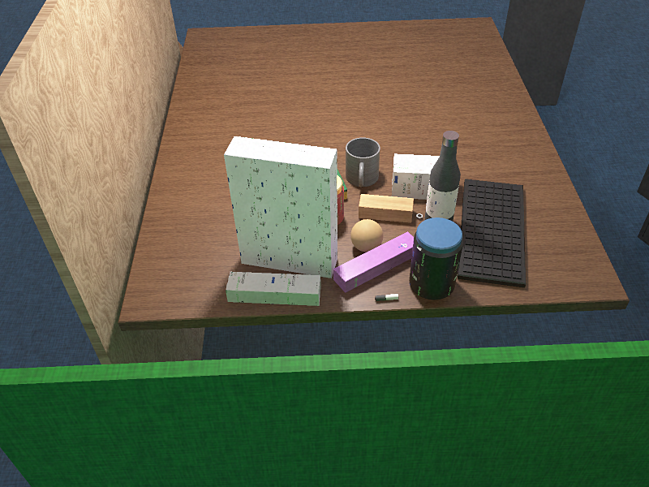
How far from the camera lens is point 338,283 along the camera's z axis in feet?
4.104

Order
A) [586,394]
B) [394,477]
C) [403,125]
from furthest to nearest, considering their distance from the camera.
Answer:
[403,125], [394,477], [586,394]

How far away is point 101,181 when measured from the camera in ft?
4.166

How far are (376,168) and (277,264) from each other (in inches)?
13.48

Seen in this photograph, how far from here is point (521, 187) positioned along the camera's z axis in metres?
1.431

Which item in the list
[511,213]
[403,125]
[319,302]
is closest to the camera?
[319,302]

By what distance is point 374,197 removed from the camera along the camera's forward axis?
138.5 centimetres

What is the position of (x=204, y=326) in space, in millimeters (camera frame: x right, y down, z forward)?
(-230, 159, 1223)

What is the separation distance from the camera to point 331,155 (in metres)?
1.098

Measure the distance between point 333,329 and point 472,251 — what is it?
3.655 ft

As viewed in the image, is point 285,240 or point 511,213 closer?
point 285,240

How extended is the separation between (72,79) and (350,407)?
78.6cm

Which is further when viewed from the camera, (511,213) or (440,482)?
(511,213)

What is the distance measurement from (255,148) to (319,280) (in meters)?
0.281

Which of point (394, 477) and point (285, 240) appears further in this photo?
point (285, 240)

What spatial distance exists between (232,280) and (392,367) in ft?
1.972

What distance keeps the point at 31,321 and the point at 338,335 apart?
45.24 inches

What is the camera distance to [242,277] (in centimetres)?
122.9

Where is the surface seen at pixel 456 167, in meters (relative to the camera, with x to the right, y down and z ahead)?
(0.258, -0.148, 1.249)

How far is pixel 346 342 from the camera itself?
2.288 meters

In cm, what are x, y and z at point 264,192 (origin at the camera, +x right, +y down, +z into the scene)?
(-10.7, -9.1, 114.7)

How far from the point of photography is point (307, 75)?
71.51 inches

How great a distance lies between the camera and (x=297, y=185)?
111.7 centimetres
